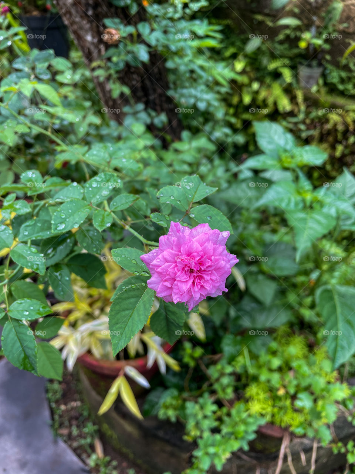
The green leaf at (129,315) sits 0.25m from the camera.
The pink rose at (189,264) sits 0.25m from the camera.
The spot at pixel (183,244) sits 0.25m from the camera.
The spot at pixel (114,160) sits 0.36m from the camera.
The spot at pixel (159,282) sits 0.25m from the camera.
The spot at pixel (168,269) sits 0.25m from the camera.
